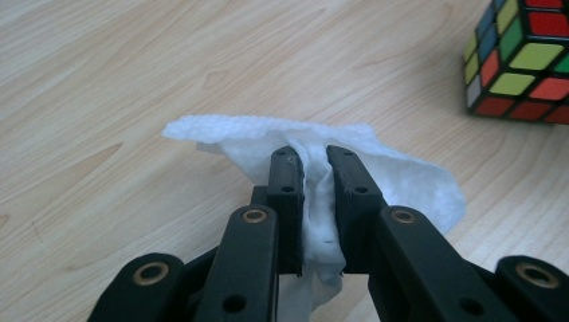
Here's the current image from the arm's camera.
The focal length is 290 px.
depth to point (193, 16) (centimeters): 22.5
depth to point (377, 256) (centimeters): 7.1
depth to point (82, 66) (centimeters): 21.0
